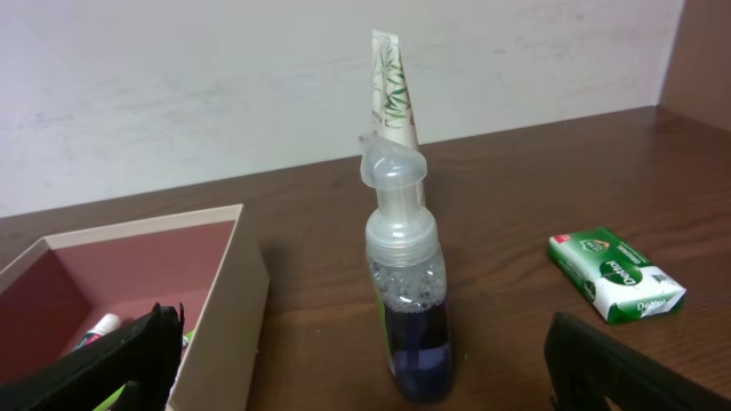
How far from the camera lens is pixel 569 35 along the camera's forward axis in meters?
0.546

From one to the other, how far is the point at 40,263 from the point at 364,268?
0.951 feet

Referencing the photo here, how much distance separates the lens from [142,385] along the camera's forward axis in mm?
82

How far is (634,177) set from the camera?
1.486 ft

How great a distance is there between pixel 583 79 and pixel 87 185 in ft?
2.647

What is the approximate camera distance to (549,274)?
13.18 inches

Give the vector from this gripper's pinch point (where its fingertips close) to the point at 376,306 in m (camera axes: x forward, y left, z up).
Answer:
(0.237, -0.013, -0.057)

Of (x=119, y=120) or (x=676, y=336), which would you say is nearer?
(x=676, y=336)

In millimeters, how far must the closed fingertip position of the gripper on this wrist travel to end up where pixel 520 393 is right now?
206

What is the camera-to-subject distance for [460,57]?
1.789 feet

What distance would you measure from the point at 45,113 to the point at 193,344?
1.721 feet

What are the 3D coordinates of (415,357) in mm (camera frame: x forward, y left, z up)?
(222, -32, -93)

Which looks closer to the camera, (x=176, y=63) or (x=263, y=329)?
(x=263, y=329)

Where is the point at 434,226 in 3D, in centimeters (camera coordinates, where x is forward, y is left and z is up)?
(20.4, -4.0, -1.2)

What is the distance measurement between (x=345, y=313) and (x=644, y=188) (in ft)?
1.236

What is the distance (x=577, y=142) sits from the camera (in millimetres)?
554

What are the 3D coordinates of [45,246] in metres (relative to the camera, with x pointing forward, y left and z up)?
(0.329, 0.284, -0.038)

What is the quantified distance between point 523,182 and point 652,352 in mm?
258

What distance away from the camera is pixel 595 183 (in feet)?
1.485

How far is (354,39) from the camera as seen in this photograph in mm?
512

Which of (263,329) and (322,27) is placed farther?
(322,27)

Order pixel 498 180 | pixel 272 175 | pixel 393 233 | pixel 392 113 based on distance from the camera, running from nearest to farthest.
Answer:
pixel 393 233 → pixel 392 113 → pixel 498 180 → pixel 272 175

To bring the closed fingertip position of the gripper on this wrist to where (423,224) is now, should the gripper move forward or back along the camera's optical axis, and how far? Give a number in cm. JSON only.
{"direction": "forward", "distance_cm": 10.2}

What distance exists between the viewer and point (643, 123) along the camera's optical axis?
1.887ft

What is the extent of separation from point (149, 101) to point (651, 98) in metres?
0.794

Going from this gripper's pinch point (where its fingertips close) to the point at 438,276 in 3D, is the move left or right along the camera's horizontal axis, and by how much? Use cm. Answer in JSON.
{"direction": "right", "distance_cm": 4.1}

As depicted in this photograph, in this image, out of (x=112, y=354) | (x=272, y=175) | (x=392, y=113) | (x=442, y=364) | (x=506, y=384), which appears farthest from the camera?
(x=272, y=175)
